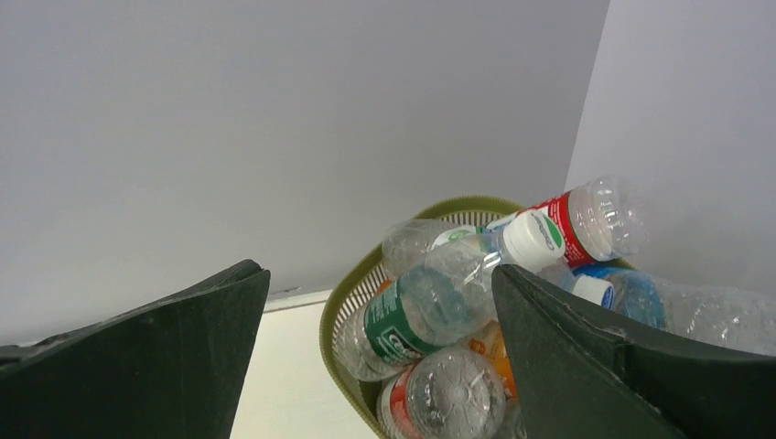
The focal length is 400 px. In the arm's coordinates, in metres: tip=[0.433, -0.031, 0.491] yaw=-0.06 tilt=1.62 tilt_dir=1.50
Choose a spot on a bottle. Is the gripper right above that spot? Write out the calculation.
Bottle: at (440, 401)
Where the gripper would land: (419, 401)
Gap right in the image ~ 0.014 m
Gap up in the image ~ -0.003 m
Image right, in the arm's axes = (cos(yaw), sin(yaw)) = (cos(-0.06), sin(-0.06)) = (0.998, -0.060)
Image up, in the arm's axes = (-sin(yaw), cos(yaw)) = (0.060, 0.998)
Move = gap right * image right + gap up * image up = 0.014 * (0.998, -0.060) + (-0.003) * (0.060, 0.998) = (0.014, -0.004) m
New position = tip + move = (0.433, -0.031) + (0.014, -0.004) = (0.447, -0.035) m
Length of the move = sqrt(0.014**2 + (-0.004)**2) = 0.015 m
Lined up (within 0.02 m)? 0.015 < 0.02, so yes
